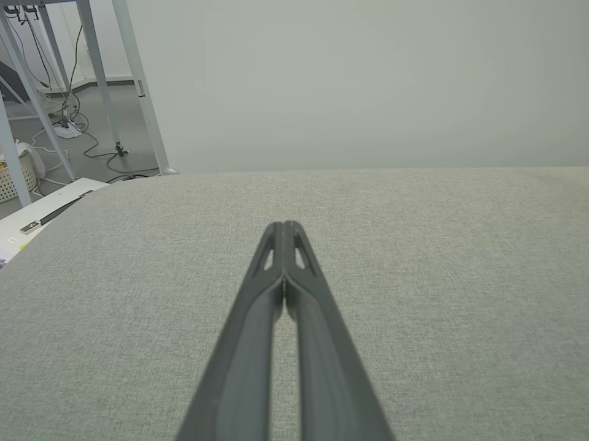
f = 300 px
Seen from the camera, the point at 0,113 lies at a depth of 28.1 inches.
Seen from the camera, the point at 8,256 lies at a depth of 21.0 inches.
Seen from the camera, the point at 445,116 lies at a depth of 23.5 inches.
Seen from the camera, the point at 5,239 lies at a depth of 22.7 inches.
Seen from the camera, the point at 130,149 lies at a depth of 52.8 inches.
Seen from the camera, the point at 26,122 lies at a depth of 66.4 inches.
